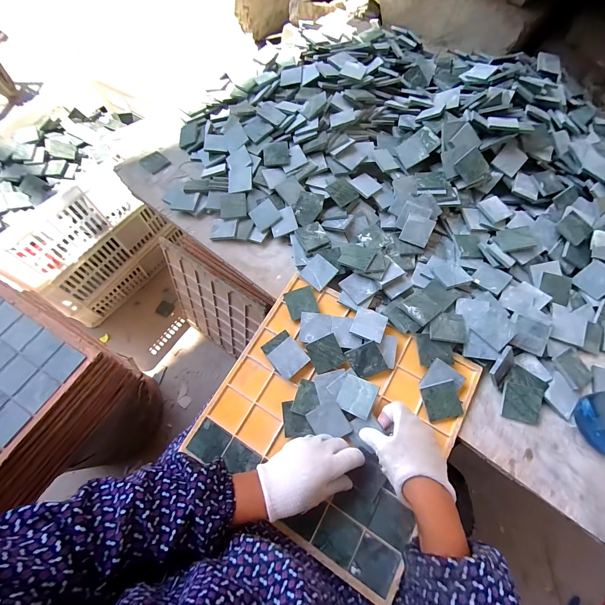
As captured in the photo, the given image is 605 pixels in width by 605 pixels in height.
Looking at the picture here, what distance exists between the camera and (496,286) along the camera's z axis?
0.479m

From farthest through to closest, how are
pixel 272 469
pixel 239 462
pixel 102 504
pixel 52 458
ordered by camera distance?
pixel 52 458 > pixel 239 462 > pixel 272 469 > pixel 102 504

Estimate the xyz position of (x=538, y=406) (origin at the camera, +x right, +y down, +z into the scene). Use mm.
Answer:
(335, 149, 411)

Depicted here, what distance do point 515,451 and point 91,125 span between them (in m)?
1.190

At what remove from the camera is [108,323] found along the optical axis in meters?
0.934

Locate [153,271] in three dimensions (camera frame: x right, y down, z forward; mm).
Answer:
(-521, -109, 1008)

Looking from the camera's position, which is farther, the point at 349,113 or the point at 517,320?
the point at 349,113

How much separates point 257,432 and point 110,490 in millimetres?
186

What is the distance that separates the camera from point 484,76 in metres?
0.630

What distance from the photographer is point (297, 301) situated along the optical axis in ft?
1.592

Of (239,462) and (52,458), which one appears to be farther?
(52,458)

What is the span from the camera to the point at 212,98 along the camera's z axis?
2.213 feet

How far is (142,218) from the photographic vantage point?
84.2 centimetres

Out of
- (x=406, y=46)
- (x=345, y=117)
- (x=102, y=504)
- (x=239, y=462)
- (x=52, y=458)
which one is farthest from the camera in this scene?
(x=406, y=46)

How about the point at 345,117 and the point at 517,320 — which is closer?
the point at 517,320

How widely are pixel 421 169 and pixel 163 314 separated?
0.869 meters

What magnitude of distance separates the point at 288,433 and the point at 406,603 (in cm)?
24.0

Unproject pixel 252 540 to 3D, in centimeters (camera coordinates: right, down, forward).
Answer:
(-5.1, 24.2, 29.3)

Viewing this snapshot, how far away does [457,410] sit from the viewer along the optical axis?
0.409m

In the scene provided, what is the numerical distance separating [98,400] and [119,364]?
0.220ft

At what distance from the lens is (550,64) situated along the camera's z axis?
0.645 metres

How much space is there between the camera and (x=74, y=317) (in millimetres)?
790

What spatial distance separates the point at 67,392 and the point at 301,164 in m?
0.558
